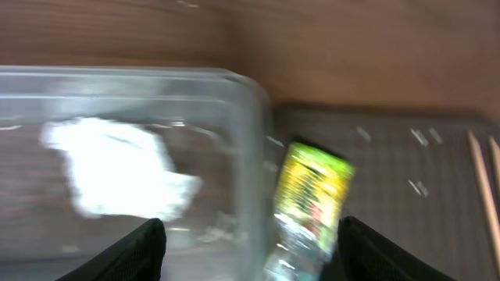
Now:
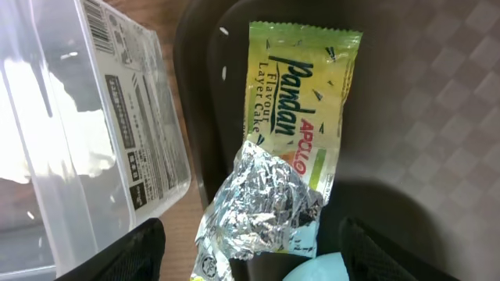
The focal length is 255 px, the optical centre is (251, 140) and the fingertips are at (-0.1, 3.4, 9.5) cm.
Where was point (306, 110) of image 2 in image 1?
[318, 200]
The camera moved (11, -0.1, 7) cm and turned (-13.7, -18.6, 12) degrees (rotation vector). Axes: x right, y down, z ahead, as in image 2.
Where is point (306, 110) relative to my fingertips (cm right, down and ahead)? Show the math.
Same point in image 1: (318, 200)
Lens distortion: small
Corrected for the turn = (318, 200) rotated by (13.7, 18.6, -12) degrees = (422, 116)
Parallax in x = 422 − 306 = 116 px
Pixels from centre = 422 − 251 = 171 px
Depth = (focal length × move right − pixels from centre × move ahead) / parallax = (255 × 11 − 171 × 7) / 116 = (2805 − 1197) / 116 = 1608 / 116 = 13.9 cm
Right of the camera = (x − centre x) × depth / focal length = (306 − 251) × 13.9 / 255 = 3.0 cm
Down from the camera = (y − centre y) × depth / focal length = (110 − 140) × 13.9 / 255 = -1.6 cm
Offset = (right, down, depth) − fingertips = (3.0, -1.6, 13.9) − (-0.1, 3.4, 9.5) = (3.1, -5.0, 4.4) cm
Between the fingers? no
